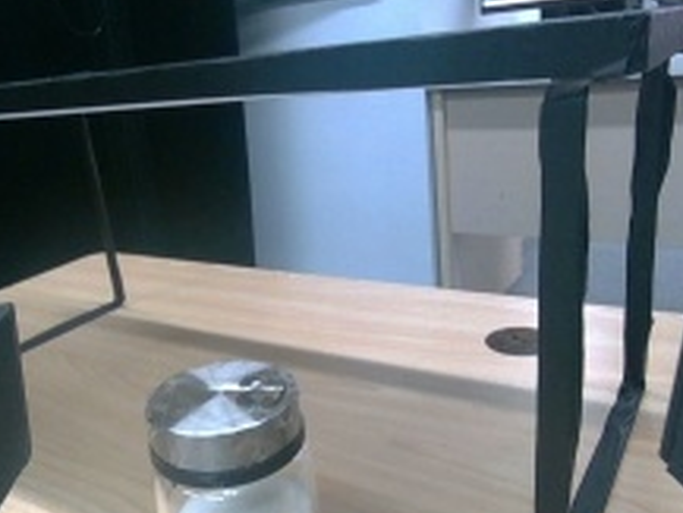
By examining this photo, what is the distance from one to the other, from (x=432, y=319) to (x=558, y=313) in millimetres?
437

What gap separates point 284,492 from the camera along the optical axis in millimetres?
292

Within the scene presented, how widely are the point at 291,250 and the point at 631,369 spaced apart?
1.876 meters

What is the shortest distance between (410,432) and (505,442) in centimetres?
6.8

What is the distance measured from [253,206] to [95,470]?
1936 mm

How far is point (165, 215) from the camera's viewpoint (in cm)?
182.4

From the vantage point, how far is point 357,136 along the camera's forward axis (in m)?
2.095

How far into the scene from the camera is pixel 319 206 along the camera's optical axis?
2.249 m

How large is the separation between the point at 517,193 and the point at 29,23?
4.114ft

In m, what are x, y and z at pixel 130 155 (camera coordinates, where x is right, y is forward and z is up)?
(-0.532, 1.694, 0.253)

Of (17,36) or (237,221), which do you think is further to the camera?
(237,221)

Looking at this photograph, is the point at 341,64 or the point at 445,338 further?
the point at 445,338

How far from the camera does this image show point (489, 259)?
2397 millimetres

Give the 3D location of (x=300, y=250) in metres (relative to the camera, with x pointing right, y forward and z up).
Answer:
(-0.144, 2.349, 0.019)

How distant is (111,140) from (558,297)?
5.129ft

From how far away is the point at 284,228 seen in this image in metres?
2.353

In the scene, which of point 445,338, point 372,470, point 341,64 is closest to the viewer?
point 341,64

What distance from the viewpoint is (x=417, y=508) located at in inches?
16.93

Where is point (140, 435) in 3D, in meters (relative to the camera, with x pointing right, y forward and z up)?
(-0.163, 0.536, -0.145)

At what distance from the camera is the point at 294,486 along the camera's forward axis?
0.297 metres

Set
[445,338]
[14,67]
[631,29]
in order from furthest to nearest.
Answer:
[14,67], [445,338], [631,29]

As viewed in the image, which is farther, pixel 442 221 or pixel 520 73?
pixel 442 221

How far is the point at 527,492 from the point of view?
440 mm
